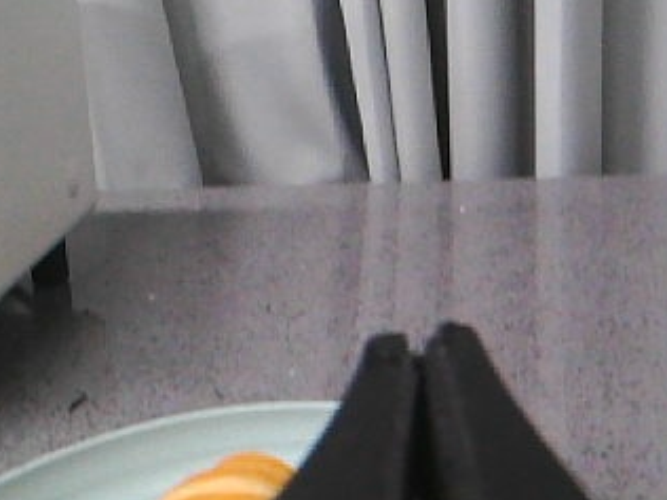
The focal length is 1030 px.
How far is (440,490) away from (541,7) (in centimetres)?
61.0

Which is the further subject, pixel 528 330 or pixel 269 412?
pixel 528 330

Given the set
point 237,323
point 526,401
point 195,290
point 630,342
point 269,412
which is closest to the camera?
point 269,412

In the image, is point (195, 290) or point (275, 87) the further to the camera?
point (275, 87)

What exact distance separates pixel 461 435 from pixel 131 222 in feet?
1.820

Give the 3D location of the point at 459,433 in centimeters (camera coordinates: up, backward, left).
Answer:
(-1.6, -9.0, -1.1)

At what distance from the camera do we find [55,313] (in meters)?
0.505

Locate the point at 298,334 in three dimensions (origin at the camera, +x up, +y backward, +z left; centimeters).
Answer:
(-3.7, -46.5, 1.5)

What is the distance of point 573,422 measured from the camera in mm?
377

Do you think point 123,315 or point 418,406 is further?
point 123,315

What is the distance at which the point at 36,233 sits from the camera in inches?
18.72

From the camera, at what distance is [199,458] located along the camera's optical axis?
343 mm

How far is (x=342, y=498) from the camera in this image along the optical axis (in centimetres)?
8.2

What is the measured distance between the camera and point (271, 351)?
0.451 meters

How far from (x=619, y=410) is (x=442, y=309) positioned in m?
0.117

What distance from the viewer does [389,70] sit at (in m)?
0.665

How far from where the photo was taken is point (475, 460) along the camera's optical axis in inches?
3.38

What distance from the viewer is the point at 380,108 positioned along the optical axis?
2.211 feet

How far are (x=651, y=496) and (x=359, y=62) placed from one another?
0.399 m

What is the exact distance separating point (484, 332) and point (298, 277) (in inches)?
4.48

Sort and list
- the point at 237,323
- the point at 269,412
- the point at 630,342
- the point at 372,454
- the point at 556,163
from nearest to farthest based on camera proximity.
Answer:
the point at 372,454 → the point at 269,412 → the point at 630,342 → the point at 237,323 → the point at 556,163

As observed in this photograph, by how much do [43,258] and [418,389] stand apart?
0.408 m

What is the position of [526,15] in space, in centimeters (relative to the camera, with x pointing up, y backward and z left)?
(15.7, -67.5, -12.9)
